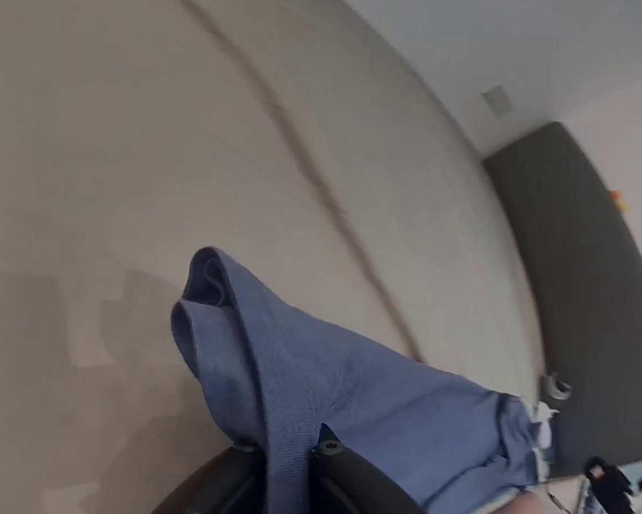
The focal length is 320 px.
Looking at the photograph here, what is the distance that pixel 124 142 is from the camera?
0.567ft

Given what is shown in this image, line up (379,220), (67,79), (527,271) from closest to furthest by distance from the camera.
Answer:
(67,79) < (379,220) < (527,271)

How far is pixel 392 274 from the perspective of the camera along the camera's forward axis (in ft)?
1.091

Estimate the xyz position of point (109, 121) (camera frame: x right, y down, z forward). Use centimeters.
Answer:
(-13.7, -9.4, 17.0)

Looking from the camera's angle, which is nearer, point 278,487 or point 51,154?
point 278,487

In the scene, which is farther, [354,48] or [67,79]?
[354,48]

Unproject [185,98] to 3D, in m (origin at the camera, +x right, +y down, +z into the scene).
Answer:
(-0.106, -0.131, 0.224)

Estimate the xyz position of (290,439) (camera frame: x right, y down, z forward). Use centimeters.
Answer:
(-0.8, 5.1, 7.9)

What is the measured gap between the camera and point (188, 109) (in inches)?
8.78

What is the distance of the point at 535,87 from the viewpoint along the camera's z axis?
1.160m

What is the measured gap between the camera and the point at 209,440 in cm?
14.3

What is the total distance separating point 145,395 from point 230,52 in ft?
1.110

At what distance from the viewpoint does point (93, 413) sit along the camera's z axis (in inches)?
4.30

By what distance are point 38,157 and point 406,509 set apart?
0.739 ft

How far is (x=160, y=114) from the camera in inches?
7.93

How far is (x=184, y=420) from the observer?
0.455 feet

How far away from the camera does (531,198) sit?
1237 millimetres

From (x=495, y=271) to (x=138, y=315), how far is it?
78.7cm

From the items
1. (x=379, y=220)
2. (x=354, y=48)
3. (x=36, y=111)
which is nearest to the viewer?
(x=36, y=111)

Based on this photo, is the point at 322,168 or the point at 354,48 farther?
the point at 354,48

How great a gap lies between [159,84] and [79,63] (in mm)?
68

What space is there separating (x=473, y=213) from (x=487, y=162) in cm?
96.7

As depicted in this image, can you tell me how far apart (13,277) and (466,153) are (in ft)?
4.566
